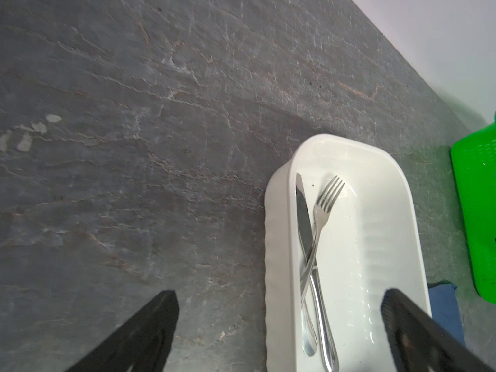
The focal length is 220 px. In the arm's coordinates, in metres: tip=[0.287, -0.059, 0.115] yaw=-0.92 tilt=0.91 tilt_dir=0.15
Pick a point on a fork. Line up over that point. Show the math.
Fork: at (326, 204)
Spot straight below the gripper: (207, 280)
Error right in the image ≈ 0.132 m
Error up in the image ≈ 0.071 m
Image right, in the arm's axes = (cos(yaw), sin(yaw)) = (cos(-0.92), sin(-0.92)) = (0.606, -0.796)
Image up, in the arm's axes = (-sin(yaw), cos(yaw)) = (0.796, 0.606)
Move = error right * image right + error up * image up = 0.132 * (0.606, -0.796) + 0.071 * (0.796, 0.606) = (0.137, -0.062) m
New position = tip + move = (0.287, -0.059) + (0.137, -0.062) = (0.424, -0.121) m
Distance to move = sqrt(0.137^2 + (-0.062)^2) = 0.150 m
Lined up before moving (within 0.02 m)? 0.150 >= 0.02, so no
